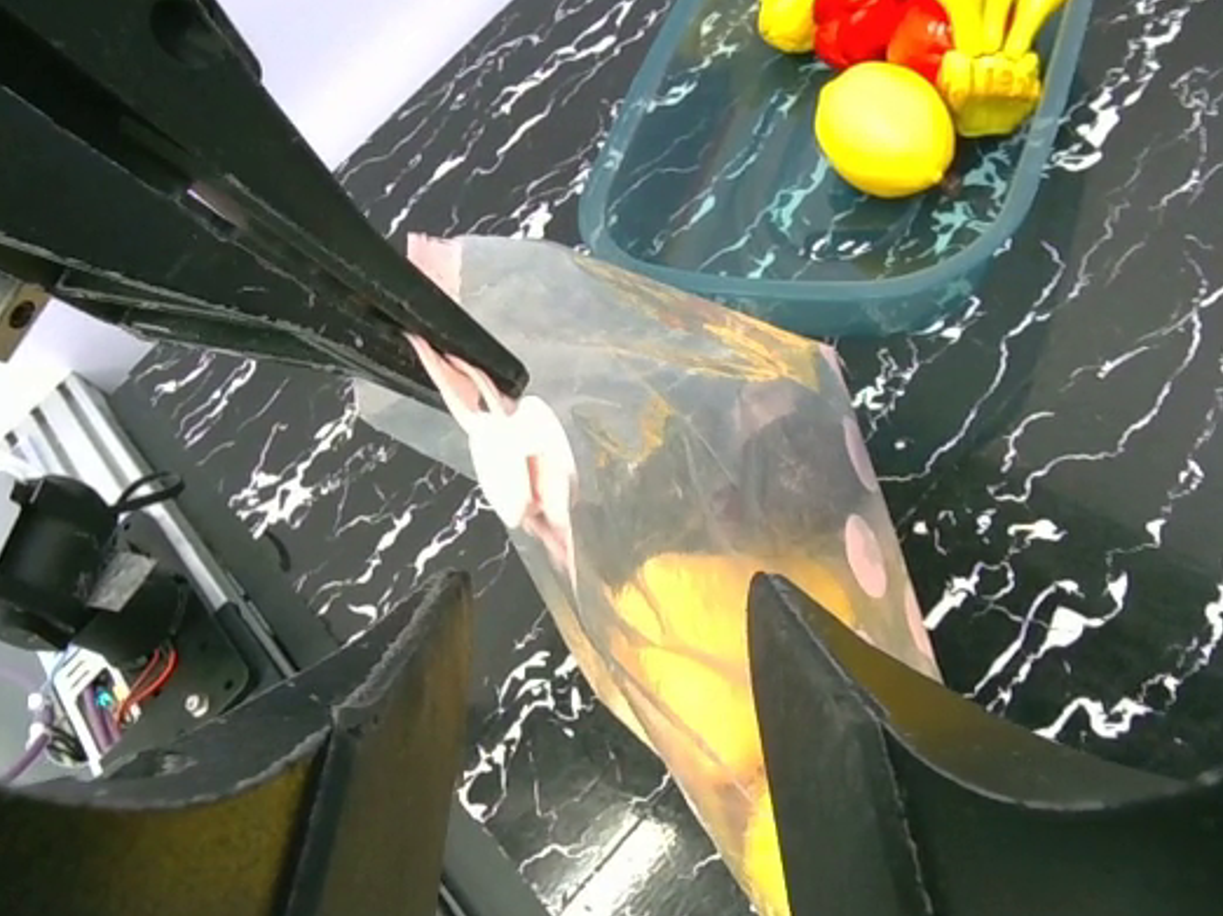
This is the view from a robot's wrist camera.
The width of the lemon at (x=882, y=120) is 6.8 centimetres.
